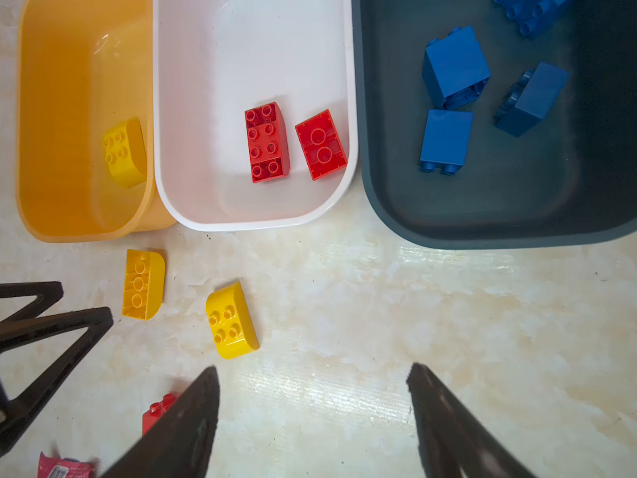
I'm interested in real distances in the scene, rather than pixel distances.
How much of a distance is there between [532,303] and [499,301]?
0.022 meters

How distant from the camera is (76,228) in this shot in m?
0.275

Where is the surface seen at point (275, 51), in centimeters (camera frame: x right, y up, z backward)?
(-4.2, 17.2, -25.5)

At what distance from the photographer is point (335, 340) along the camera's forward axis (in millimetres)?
243

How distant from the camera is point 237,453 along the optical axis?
26.6 centimetres

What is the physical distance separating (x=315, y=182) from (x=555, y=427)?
0.830 ft

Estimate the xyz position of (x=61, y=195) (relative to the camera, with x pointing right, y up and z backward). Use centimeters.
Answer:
(-27.7, 4.4, -28.1)

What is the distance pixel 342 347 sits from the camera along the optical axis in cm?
24.1

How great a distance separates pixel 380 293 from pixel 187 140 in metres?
0.215

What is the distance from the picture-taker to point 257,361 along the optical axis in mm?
262

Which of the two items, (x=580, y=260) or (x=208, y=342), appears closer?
(x=580, y=260)

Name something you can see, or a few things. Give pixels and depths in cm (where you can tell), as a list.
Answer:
- dark blue-grey tub (466, 227)
- white tub (218, 62): 26.9 cm

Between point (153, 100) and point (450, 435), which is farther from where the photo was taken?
point (153, 100)

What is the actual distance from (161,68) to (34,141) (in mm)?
168

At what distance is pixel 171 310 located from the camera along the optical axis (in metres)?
0.287

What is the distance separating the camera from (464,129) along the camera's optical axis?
20.0cm

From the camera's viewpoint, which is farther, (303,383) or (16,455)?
(16,455)

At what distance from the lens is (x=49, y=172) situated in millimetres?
272
